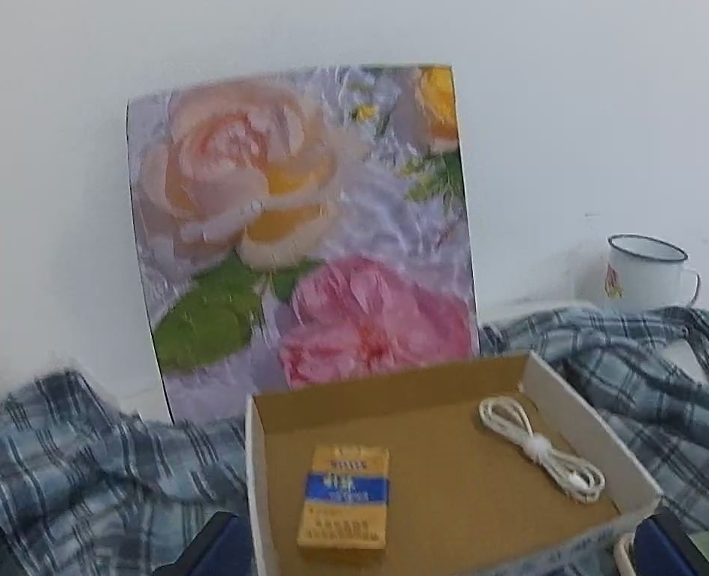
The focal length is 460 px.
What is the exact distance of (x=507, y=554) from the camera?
0.235 metres

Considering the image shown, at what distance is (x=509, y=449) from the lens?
321 millimetres

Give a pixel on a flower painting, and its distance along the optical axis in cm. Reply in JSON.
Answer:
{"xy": [307, 230], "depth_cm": 39.8}

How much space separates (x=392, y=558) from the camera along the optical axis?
0.242 m

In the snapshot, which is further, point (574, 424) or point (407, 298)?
point (407, 298)

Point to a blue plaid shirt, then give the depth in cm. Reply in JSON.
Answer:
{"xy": [66, 475], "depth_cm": 28.7}

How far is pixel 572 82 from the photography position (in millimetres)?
506

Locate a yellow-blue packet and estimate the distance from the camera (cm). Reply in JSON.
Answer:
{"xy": [345, 498], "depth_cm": 26.7}

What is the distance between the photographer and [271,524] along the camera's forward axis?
0.888 ft

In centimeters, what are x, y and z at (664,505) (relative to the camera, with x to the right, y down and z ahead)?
(21.8, 14.8, 24.6)

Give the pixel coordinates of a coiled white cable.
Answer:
(537, 446)

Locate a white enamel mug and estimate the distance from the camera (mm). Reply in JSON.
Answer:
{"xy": [646, 275], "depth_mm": 470}

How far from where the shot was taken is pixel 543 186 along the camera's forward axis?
546 millimetres

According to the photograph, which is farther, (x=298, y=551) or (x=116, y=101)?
(x=116, y=101)

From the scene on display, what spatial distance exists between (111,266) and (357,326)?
257 mm

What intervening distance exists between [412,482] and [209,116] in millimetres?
342

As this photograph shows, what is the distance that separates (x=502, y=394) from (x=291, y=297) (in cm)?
20.3

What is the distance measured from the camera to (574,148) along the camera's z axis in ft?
1.768

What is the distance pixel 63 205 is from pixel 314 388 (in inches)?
12.20

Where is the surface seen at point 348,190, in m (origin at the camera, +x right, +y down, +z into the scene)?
(-0.007, -0.086, 0.402)

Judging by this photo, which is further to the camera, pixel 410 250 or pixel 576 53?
pixel 576 53

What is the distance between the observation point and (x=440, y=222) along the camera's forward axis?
42.0 cm
